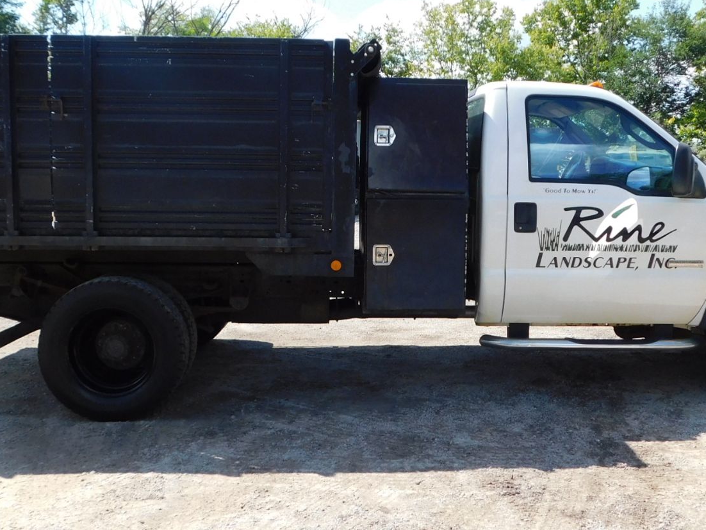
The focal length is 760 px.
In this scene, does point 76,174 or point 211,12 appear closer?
point 76,174

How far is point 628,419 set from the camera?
531 centimetres

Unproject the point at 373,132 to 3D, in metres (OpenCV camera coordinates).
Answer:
(0.14, -0.90, 5.18)

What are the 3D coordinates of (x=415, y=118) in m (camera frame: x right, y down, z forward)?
(0.43, -1.00, 5.19)

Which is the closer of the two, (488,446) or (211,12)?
(488,446)

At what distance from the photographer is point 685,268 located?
211 inches

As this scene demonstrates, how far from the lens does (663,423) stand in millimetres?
5216

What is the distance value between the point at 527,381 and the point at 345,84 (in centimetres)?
283

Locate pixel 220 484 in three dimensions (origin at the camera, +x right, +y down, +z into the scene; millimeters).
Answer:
(-729, 1214, 4279)

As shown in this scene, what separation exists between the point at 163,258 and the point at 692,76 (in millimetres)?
38493

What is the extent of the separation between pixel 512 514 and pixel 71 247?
3.17 metres

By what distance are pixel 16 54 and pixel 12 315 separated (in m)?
1.90

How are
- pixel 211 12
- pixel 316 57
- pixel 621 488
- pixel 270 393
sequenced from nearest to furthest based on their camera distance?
1. pixel 621 488
2. pixel 316 57
3. pixel 270 393
4. pixel 211 12

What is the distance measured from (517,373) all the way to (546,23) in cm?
3972

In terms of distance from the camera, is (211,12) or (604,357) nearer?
(604,357)

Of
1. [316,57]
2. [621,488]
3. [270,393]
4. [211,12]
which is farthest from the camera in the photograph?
[211,12]

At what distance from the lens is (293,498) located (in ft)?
13.5

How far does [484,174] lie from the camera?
209 inches

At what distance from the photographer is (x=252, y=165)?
4.99 m

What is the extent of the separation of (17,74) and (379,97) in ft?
7.62

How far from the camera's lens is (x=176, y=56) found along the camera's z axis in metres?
4.91

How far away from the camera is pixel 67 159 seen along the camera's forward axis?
4.95 m

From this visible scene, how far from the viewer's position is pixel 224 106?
16.2 feet
